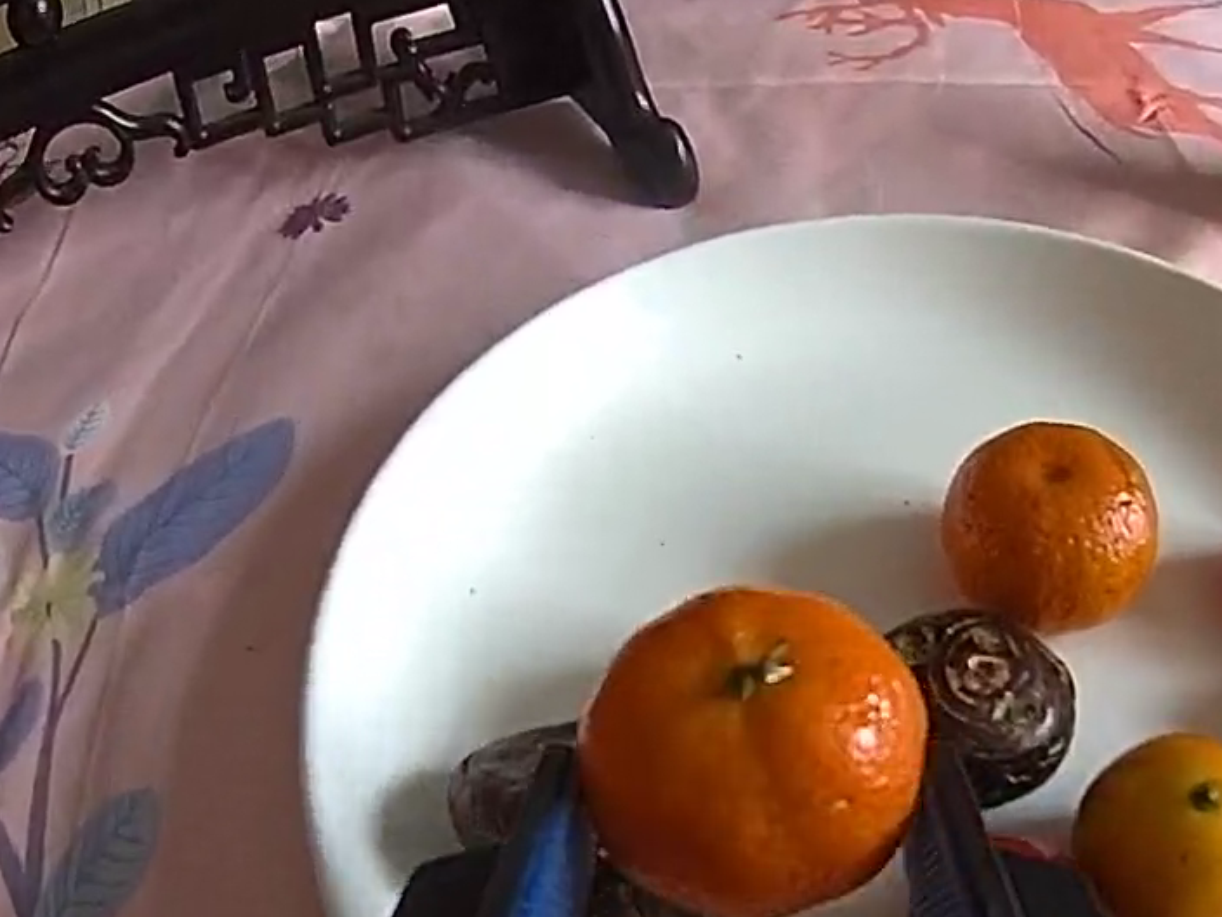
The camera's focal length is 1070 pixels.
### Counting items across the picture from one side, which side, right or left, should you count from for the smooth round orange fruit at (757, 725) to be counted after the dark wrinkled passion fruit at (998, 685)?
Right.

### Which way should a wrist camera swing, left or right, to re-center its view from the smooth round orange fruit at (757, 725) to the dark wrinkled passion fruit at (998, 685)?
Right.

